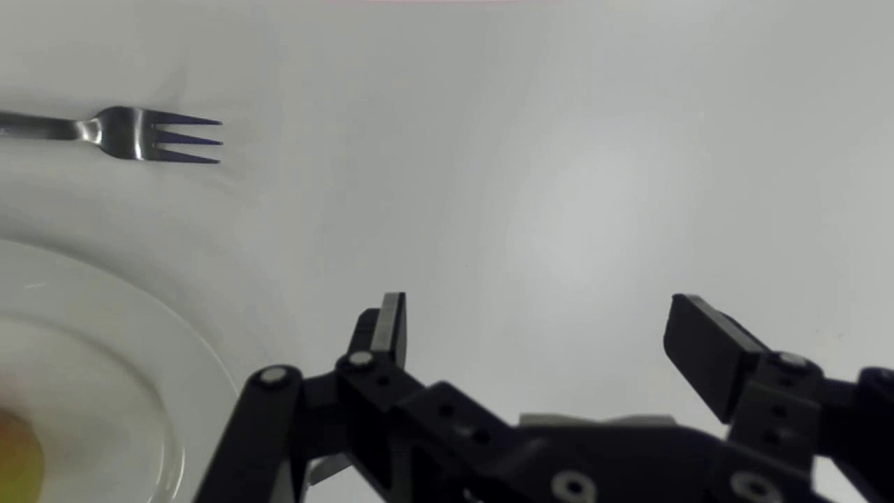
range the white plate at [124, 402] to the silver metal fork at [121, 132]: 14.2 cm
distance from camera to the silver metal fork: 23.0 cm
